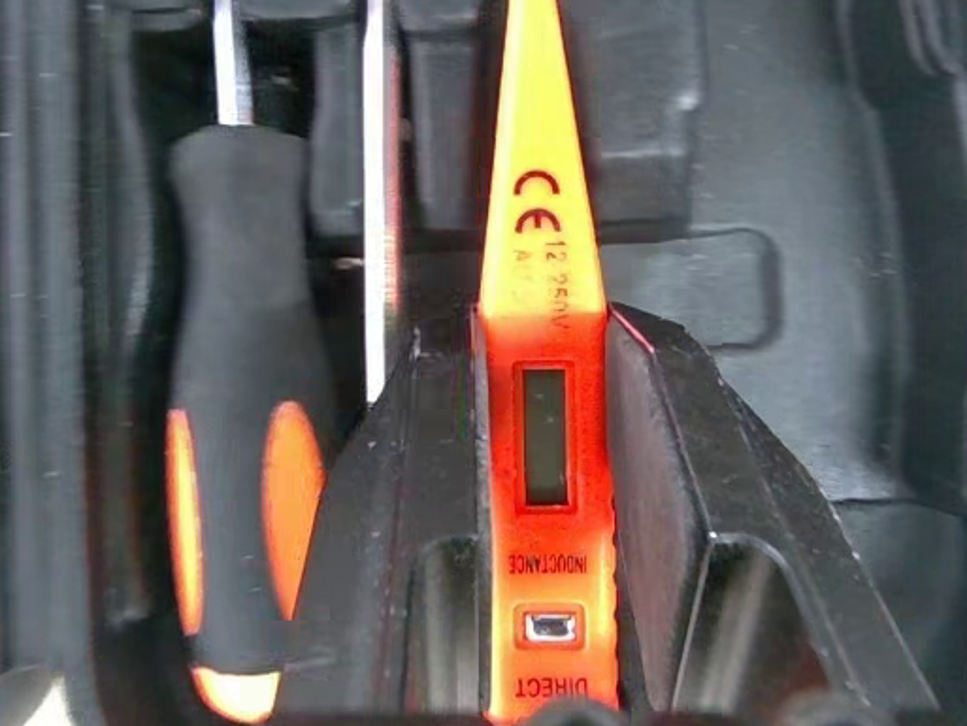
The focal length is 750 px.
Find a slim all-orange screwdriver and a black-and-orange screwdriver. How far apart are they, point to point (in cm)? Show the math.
Slim all-orange screwdriver: pixel (526, 289), depth ~ 9.5 cm
Black-and-orange screwdriver: pixel (234, 440), depth ~ 10.0 cm
Offset in the image plane ~ 4.4 cm
Depth offset = 10.0 - 9.5 = 0.5 cm
Distance = sqrt(offset in the image plane**2 + depth offset**2) = sqrt(4.4**2 + 0.5**2) = 4.4 cm
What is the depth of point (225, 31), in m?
0.11
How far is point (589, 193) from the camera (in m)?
0.11
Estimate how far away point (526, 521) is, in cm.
9.4
